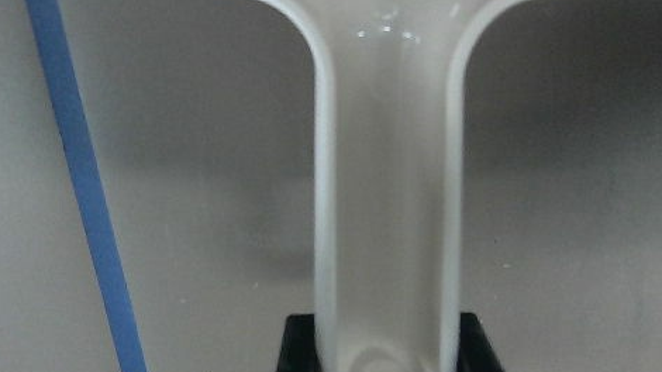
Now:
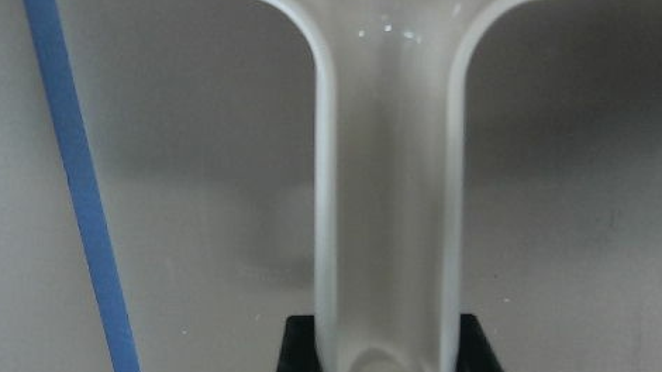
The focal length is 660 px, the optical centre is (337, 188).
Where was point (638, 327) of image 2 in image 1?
[639, 293]
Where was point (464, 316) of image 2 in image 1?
on the gripper
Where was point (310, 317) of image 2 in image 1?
on the gripper
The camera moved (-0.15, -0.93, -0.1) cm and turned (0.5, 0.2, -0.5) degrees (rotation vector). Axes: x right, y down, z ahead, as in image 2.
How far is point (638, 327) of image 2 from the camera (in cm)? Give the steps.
Match in image 1: (639, 293)
Lens distortion: small
With the camera's turn undone = (639, 293) rotated by (-0.5, -0.2, 0.5) degrees = (636, 301)
Disparity in y = 301 - 327 = -26 px
Pixels from centre = 301 - 188 = 113 px
Depth = (focal length * move down - pixels from centre * move ahead) / disparity = (660 * (-0.93) - 113 * (-0.1)) / (-26) = (-613.8 - (-11.3)) / (-26) = -602.5 / (-26) = 23.2 cm
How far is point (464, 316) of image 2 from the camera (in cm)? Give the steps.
Match in image 1: it moves with the camera, so can't triangulate
Depth ≈ 15.2 cm
